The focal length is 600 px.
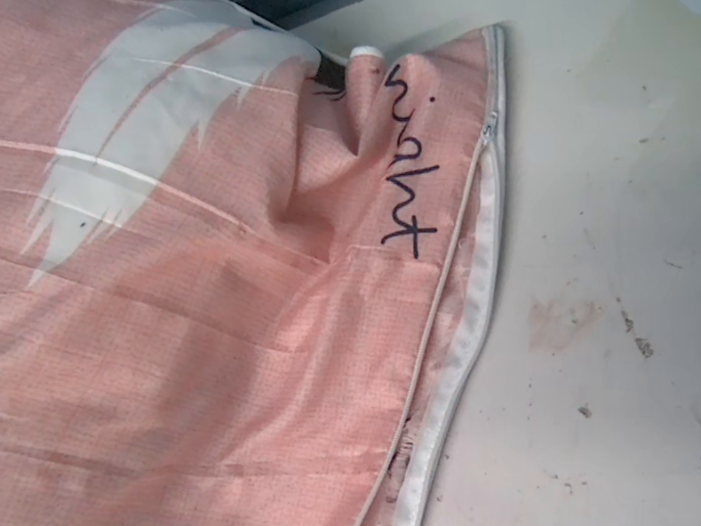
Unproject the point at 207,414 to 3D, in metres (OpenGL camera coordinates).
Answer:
(-0.063, -0.064, -0.260)

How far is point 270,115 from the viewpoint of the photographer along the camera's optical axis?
26.7 cm

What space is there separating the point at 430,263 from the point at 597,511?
0.12 metres

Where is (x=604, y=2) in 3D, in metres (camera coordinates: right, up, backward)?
(0.127, 0.118, -0.322)

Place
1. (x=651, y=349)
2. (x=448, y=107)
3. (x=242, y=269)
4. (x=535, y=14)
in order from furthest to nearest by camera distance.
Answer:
1. (x=535, y=14)
2. (x=448, y=107)
3. (x=242, y=269)
4. (x=651, y=349)

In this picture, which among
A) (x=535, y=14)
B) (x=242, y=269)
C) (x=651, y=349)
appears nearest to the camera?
(x=651, y=349)

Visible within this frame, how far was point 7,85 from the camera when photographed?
0.29 meters

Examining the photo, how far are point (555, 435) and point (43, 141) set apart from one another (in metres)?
0.25

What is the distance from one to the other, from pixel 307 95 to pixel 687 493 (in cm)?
21.5

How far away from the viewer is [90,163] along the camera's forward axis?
0.26 m

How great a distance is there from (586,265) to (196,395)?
0.18 metres

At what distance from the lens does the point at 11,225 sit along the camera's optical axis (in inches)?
10.31

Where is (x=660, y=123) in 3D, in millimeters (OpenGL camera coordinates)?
(138, 55, -277)

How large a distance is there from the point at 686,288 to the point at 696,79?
0.309 ft

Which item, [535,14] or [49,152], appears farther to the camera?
[535,14]

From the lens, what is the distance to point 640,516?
209mm

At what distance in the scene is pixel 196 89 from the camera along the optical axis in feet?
0.88

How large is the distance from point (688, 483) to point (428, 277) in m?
0.13

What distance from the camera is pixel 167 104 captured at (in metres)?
0.27

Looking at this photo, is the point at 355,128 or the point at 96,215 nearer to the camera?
the point at 96,215

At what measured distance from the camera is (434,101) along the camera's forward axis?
302mm

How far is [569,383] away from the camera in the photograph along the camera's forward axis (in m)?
0.24

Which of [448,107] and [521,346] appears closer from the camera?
[521,346]
